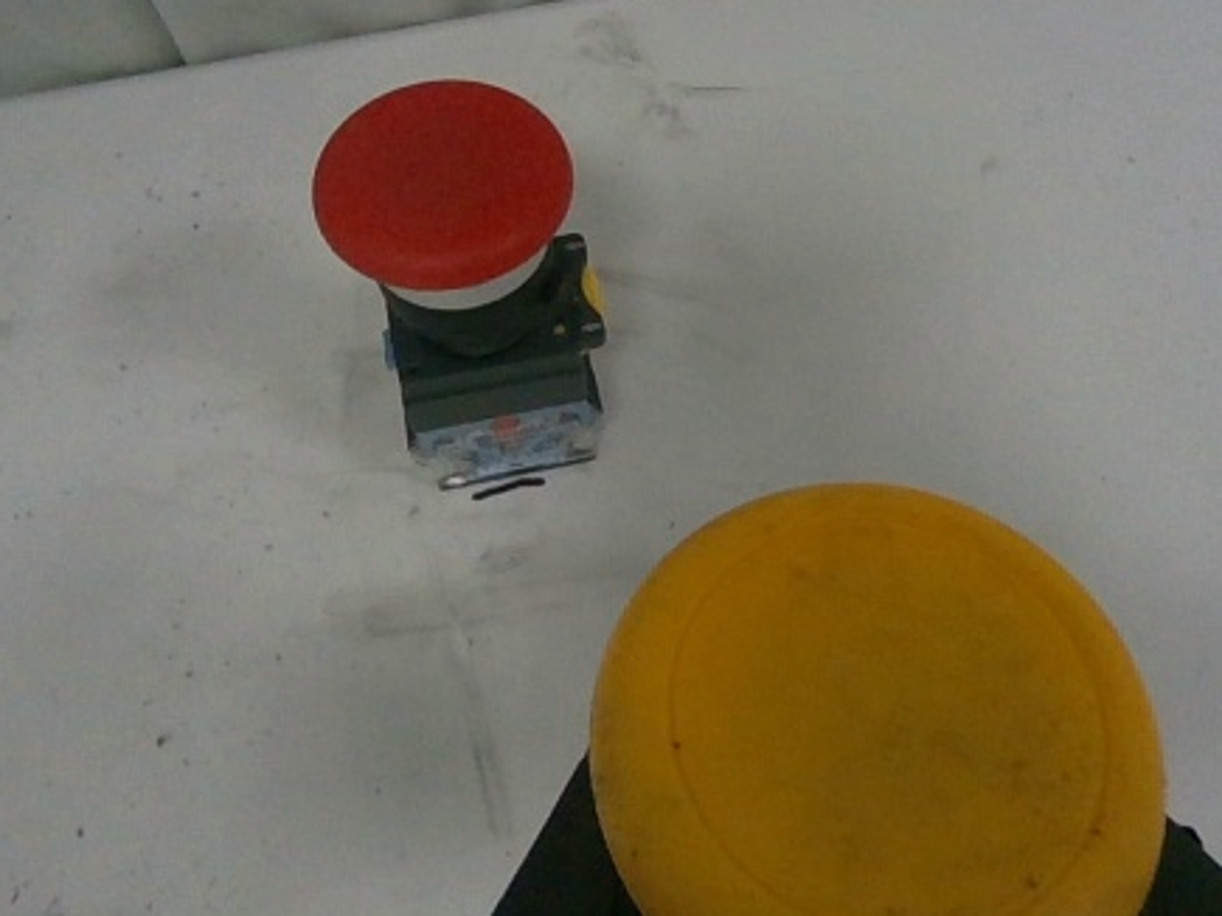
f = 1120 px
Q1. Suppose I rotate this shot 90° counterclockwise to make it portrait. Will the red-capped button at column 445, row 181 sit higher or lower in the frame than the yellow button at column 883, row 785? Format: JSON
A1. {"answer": "lower"}

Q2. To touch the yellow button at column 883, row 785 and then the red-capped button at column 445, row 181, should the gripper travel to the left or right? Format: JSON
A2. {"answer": "left"}

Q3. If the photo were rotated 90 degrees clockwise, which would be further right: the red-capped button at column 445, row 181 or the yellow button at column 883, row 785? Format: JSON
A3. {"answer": "the red-capped button"}

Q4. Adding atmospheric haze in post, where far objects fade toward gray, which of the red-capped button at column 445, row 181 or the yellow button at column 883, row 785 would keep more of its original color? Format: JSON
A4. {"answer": "the yellow button"}

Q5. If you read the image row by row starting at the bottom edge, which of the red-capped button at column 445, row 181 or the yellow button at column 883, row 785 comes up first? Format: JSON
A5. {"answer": "the yellow button"}

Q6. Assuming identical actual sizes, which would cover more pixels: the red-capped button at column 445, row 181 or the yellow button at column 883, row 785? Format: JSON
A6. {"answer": "the yellow button"}

